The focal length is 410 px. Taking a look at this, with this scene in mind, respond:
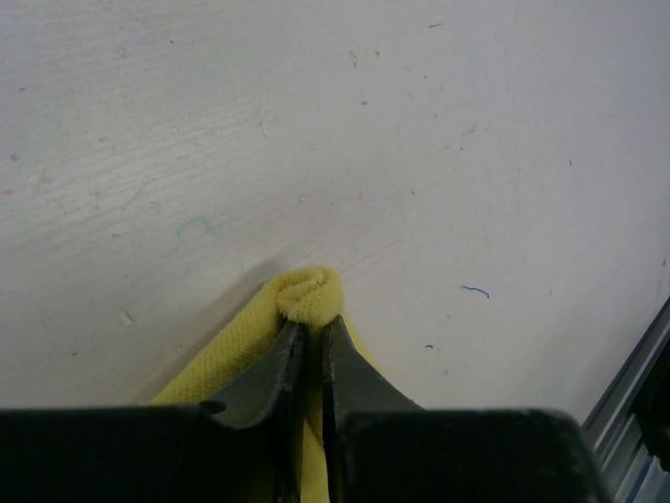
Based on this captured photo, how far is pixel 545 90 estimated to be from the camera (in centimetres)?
27.3

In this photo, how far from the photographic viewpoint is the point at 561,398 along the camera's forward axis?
0.871ft

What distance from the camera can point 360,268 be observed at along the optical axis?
18.2 centimetres

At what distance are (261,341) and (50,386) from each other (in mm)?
63

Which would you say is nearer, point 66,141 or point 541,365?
point 66,141

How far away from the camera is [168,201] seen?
14.0cm

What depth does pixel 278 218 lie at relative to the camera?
0.16m

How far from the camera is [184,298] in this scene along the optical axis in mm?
141

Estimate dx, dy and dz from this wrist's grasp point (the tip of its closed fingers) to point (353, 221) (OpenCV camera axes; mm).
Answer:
(13, -39, 33)

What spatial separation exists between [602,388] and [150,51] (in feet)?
1.13

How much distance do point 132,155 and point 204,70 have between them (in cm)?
4.2

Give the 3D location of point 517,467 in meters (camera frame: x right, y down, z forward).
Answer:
(0.013, 0.016, 0.031)

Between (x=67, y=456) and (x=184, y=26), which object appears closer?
(x=67, y=456)

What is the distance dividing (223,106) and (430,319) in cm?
13.5

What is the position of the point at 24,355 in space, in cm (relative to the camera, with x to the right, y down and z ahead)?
(-9.2, 2.9, 11.6)

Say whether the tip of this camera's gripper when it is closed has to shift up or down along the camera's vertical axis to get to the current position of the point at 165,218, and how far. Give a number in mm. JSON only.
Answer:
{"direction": "up", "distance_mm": 37}

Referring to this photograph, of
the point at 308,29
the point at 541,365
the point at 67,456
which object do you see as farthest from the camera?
the point at 541,365

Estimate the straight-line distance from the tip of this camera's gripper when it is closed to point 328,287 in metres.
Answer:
0.01

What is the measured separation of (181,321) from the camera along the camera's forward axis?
140 mm

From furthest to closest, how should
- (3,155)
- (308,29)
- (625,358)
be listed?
(625,358)
(308,29)
(3,155)

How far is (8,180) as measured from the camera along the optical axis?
11.6 centimetres

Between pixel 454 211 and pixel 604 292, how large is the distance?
0.17 m

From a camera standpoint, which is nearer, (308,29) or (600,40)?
(308,29)

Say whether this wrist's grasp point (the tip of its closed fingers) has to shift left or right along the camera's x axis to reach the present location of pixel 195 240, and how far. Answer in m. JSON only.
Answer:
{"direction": "left", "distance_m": 0.044}

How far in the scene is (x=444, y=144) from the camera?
0.22m

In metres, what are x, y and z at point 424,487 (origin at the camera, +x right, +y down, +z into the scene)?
(0.006, 0.017, 0.030)
